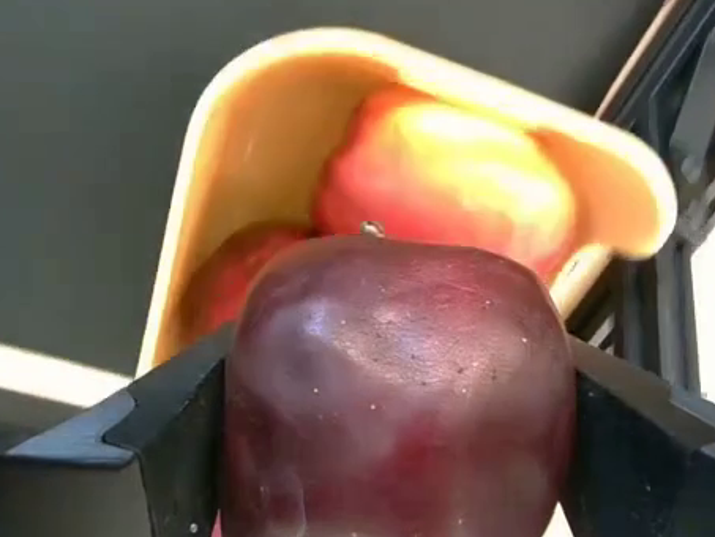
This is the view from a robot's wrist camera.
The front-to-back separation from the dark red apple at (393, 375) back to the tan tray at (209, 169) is 5 centimetres.
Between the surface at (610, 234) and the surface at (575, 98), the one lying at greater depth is the surface at (575, 98).
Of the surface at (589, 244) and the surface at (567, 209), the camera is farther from the surface at (589, 244).
